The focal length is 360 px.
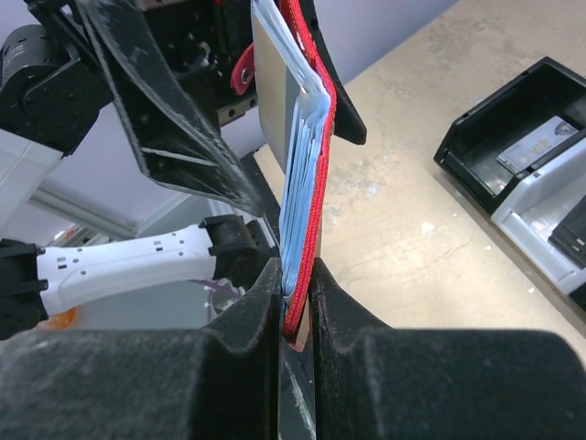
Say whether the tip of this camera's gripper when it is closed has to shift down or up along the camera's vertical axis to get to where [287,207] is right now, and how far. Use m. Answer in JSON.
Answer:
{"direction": "up", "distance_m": 0.022}

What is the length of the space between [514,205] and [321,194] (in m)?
0.406

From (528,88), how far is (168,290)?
0.676 metres

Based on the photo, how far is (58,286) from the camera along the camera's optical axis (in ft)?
1.258

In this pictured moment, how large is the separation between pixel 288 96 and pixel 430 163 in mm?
464

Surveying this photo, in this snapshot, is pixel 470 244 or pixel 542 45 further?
pixel 542 45

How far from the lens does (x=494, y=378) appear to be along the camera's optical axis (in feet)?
0.103

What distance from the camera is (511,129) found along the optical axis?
0.516 m

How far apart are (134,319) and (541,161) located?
71.8 centimetres

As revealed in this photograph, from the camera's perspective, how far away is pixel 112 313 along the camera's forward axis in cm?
73.4

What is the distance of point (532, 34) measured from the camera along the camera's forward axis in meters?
0.565

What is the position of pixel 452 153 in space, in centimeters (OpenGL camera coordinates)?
(21.6, 10.0, -50.3)

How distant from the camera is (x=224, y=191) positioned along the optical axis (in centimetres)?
20.0

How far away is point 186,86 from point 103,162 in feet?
1.789

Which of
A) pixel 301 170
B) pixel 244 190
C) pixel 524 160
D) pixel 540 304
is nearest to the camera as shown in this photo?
pixel 301 170

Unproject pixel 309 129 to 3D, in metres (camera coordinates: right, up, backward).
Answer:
(0.003, 0.033, -0.125)

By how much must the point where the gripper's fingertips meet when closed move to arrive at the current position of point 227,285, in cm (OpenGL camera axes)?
(-12.3, -9.0, -47.6)

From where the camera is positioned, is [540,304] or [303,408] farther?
[303,408]

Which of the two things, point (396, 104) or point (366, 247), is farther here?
point (396, 104)

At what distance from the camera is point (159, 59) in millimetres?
170

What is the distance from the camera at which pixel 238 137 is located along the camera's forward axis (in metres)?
0.742

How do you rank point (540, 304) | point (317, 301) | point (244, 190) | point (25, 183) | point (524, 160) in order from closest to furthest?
point (317, 301), point (244, 190), point (25, 183), point (540, 304), point (524, 160)

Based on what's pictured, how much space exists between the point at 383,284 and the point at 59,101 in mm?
431

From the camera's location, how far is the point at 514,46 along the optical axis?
1.875 ft

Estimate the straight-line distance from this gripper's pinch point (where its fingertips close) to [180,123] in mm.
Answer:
90

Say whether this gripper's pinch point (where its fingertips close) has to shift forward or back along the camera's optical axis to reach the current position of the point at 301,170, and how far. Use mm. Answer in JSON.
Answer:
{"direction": "back", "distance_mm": 28}

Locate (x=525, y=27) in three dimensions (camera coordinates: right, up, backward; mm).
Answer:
(367, 319, -576)
